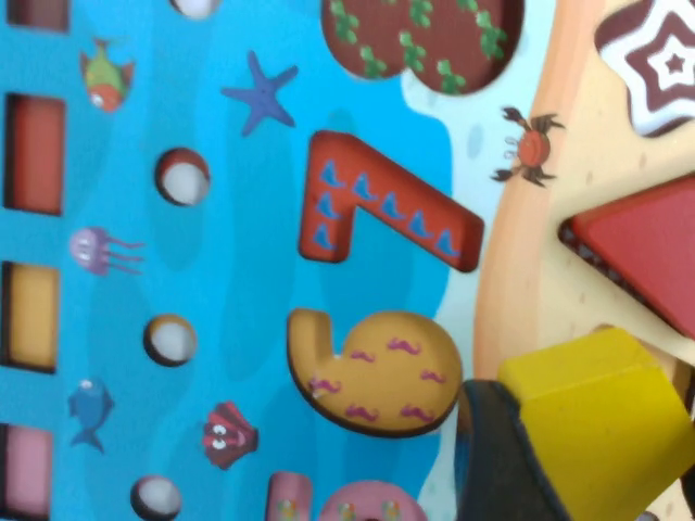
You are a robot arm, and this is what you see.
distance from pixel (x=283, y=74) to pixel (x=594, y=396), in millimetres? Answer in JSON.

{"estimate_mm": 81}

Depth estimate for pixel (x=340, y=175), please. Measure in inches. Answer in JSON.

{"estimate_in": 5.3}

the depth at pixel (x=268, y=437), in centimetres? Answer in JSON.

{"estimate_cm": 14.0}

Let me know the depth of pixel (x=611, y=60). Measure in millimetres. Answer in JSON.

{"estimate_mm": 125}

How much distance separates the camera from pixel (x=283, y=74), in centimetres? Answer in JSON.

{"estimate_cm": 12.8}

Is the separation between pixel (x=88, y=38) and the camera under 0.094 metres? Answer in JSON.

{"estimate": false}

